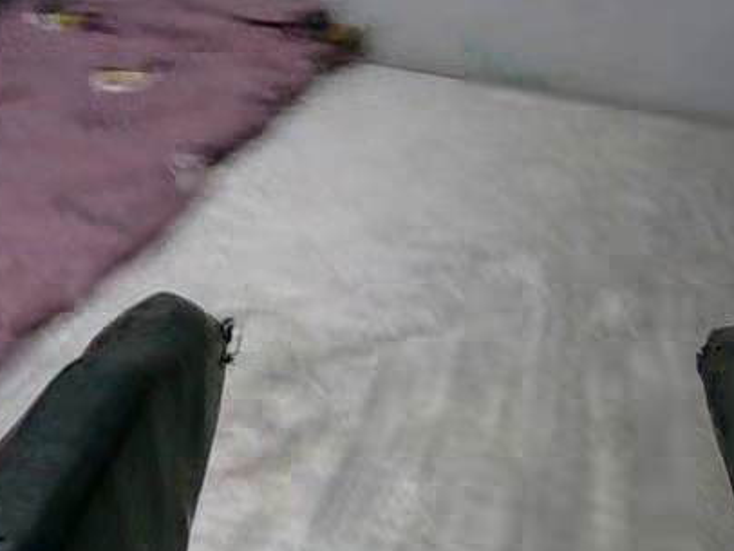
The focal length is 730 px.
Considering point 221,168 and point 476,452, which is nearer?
point 476,452

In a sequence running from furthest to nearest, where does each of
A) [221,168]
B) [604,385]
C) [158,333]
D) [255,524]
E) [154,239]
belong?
1. [221,168]
2. [154,239]
3. [604,385]
4. [255,524]
5. [158,333]

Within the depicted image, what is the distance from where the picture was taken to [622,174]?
103.1cm

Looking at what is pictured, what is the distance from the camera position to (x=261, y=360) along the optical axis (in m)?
0.67

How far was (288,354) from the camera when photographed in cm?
67.5

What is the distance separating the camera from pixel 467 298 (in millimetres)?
762

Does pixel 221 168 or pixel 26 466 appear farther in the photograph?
pixel 221 168

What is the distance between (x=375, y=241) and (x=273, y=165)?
223 mm

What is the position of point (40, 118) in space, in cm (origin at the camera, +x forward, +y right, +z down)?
(101.4, -43.4, -20.9)

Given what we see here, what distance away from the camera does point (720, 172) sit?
3.460 feet

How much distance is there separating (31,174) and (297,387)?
1.531 feet

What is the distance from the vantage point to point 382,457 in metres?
0.57

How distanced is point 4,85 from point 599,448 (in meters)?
0.95

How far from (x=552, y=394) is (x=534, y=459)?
85mm

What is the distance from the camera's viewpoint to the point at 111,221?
81.2 centimetres

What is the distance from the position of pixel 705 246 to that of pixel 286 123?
606 mm

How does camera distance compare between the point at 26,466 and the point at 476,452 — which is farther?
the point at 476,452

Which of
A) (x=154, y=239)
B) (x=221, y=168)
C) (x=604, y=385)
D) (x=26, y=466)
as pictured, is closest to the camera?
(x=26, y=466)

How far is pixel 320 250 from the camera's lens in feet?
2.70

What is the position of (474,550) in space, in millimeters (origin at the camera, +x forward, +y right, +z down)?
(508, 75, 193)

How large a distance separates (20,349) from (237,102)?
53.1 cm

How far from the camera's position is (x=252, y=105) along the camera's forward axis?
1.08 m

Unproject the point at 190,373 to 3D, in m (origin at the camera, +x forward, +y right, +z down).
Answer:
(0.086, -0.020, 0.011)
